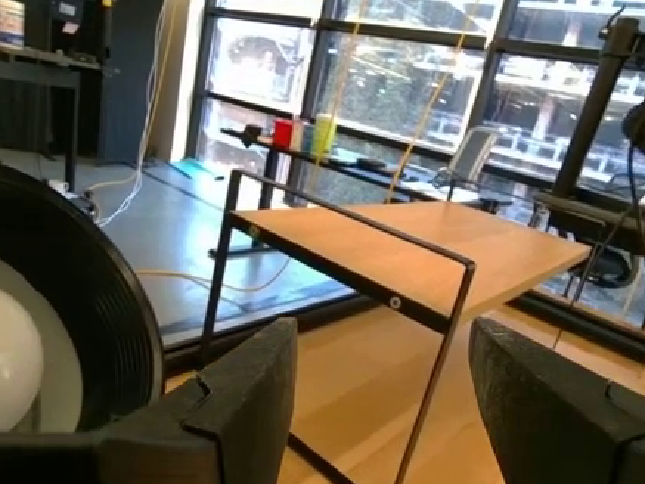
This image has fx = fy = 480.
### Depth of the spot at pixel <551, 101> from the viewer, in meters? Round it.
Around 2.97 meters

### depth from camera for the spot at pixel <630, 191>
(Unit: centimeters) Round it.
Around 106 centimeters

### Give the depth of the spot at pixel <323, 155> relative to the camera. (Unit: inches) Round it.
Around 93 inches

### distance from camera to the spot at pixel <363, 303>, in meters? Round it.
Around 0.62 meters

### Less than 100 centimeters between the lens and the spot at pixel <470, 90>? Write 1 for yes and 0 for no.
0

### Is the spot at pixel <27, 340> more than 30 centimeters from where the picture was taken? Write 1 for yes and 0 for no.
0

